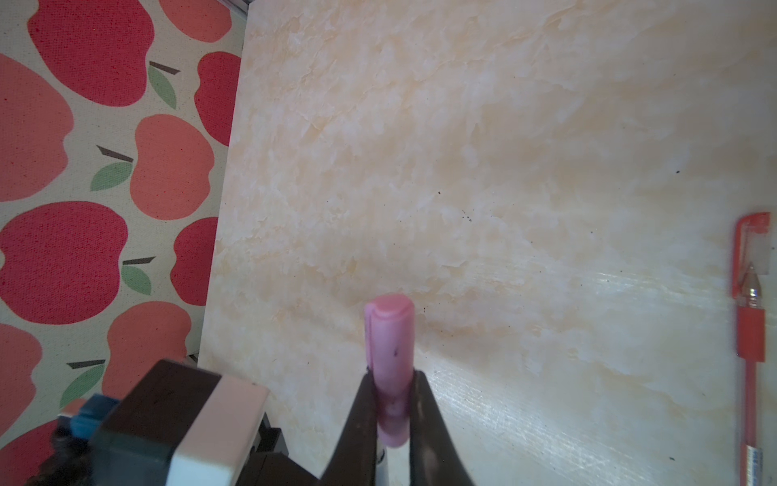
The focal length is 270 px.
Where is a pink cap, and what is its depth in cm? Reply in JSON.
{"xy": [391, 349], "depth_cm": 7.8}
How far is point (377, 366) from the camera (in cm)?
8.1
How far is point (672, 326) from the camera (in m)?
0.188
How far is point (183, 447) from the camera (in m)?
0.090
